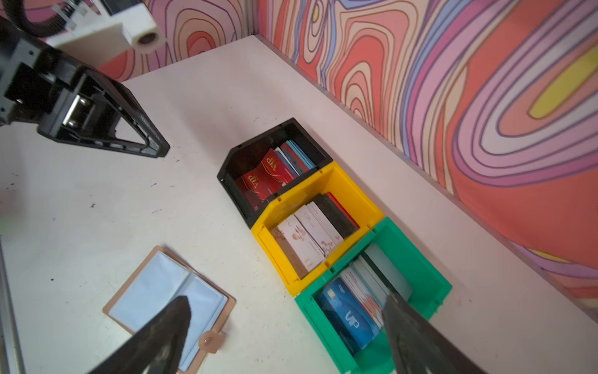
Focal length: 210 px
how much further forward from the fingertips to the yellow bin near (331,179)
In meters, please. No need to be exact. 0.30
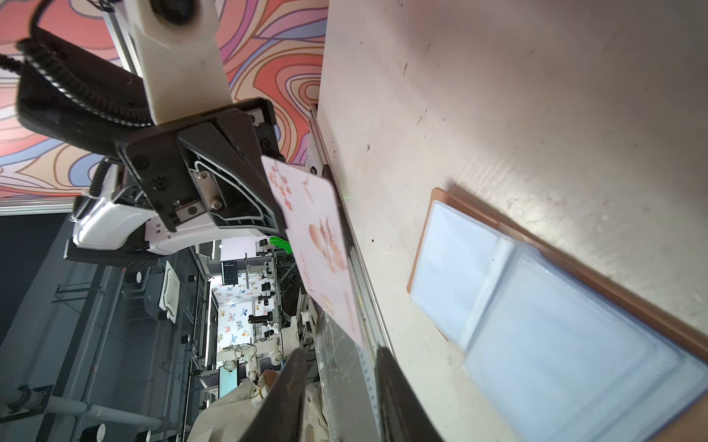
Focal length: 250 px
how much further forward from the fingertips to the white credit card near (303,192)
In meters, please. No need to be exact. 0.04
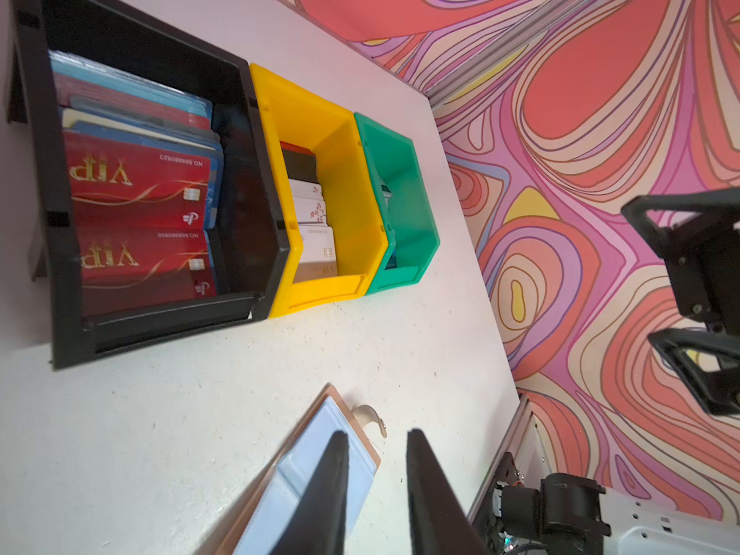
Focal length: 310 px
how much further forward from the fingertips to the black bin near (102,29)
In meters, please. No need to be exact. 0.16
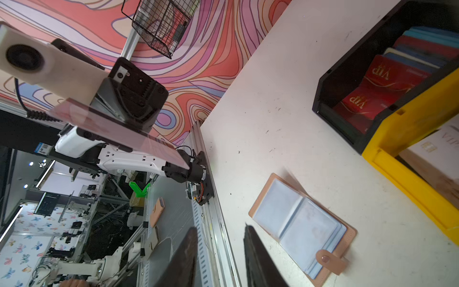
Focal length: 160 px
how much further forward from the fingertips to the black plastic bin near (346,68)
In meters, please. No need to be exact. 0.24
